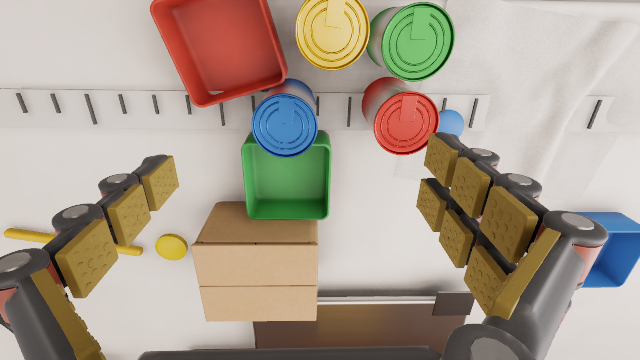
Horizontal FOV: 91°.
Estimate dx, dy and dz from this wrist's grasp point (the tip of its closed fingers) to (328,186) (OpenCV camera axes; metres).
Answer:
(0.020, 0.012, 0.198)

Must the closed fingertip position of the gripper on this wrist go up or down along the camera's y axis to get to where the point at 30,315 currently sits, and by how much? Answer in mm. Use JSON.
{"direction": "down", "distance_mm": 38}

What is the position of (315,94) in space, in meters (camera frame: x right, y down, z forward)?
(-0.005, -0.099, 0.363)

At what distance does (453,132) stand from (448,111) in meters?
0.027

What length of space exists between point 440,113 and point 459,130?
0.106 feet

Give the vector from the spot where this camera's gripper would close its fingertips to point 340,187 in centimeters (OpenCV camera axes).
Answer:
(3.8, 1.5, 25.5)

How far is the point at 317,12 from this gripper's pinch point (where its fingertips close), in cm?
15.7

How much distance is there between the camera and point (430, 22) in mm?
260

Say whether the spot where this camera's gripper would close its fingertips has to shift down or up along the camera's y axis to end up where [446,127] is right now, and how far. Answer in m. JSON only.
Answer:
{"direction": "up", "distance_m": 0.058}

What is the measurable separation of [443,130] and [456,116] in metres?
0.021

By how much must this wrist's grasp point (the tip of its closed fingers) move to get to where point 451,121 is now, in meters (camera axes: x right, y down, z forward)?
(0.166, -0.065, 0.205)

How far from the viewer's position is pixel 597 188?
0.436 meters

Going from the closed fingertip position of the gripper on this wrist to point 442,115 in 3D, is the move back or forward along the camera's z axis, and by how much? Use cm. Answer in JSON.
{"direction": "forward", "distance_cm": 20.4}

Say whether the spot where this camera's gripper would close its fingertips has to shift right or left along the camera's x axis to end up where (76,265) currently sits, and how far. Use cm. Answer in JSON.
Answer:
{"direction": "left", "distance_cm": 6.5}

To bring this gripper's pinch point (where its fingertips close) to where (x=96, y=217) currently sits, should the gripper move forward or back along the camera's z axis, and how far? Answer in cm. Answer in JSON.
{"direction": "back", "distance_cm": 5.7}

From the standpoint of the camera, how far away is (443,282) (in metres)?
0.506

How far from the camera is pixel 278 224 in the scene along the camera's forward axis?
0.378m

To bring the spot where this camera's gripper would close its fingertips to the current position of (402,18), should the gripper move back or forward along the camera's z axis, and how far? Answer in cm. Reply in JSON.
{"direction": "forward", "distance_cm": 8.9}

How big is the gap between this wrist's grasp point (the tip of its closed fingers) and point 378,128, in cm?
15.3

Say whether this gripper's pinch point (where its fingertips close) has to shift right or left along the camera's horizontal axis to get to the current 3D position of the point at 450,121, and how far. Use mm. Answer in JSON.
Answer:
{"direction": "right", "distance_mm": 165}
